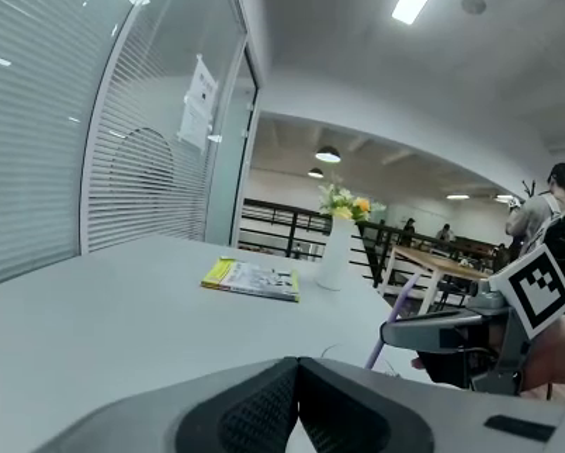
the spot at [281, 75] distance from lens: 8.3 feet
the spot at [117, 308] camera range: 1.1 feet
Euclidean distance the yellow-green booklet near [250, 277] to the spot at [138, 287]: 1.0 feet
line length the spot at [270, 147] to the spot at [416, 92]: 9.3 feet
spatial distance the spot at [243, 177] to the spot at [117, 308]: 7.8 feet
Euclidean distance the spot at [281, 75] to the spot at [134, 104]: 8.1 feet
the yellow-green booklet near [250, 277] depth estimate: 2.0 feet
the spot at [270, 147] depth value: 14.2 feet
